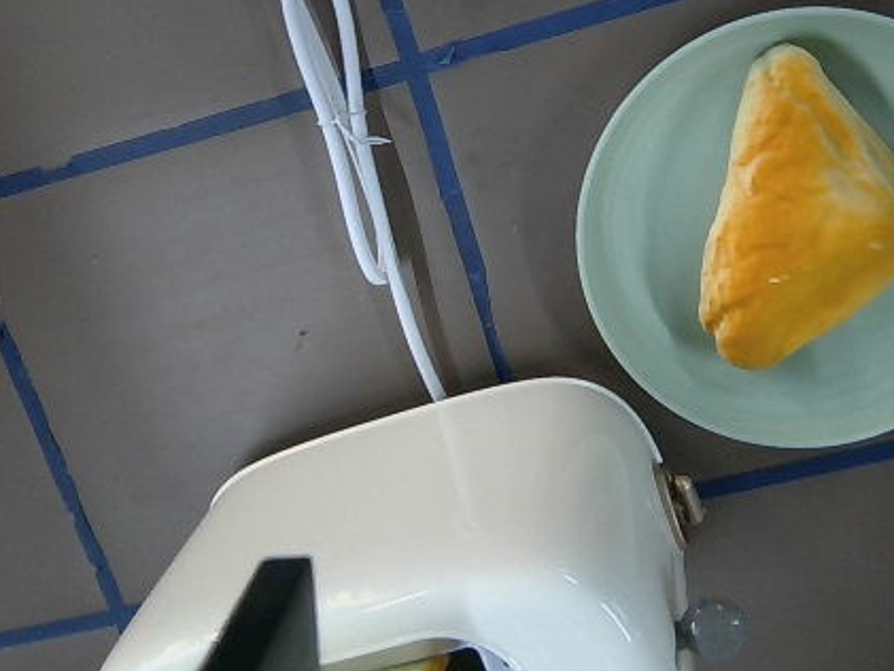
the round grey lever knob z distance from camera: 35.6 cm
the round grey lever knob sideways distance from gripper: right by 5.1 cm
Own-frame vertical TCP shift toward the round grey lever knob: down
